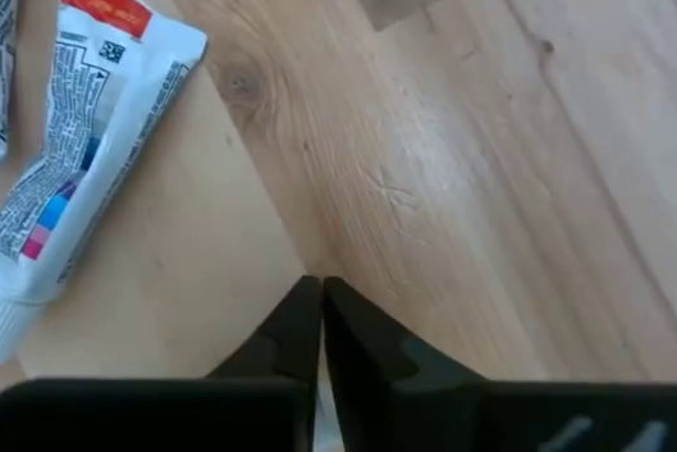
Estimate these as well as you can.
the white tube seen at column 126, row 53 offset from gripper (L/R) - 46 millimetres to the left
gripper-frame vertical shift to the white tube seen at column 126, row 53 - 59 millimetres up
